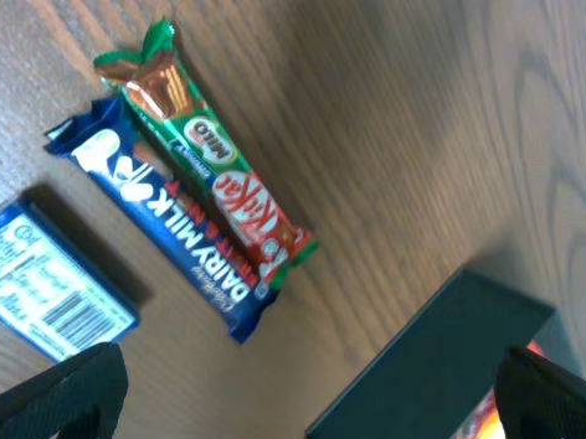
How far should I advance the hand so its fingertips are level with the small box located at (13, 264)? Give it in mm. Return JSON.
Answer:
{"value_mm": 67}
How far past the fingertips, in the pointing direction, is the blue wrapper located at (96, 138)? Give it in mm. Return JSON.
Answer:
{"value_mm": 99}
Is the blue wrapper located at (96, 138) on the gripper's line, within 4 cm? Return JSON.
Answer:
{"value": false}
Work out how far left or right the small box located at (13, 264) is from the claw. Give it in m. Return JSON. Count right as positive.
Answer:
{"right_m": -0.118}
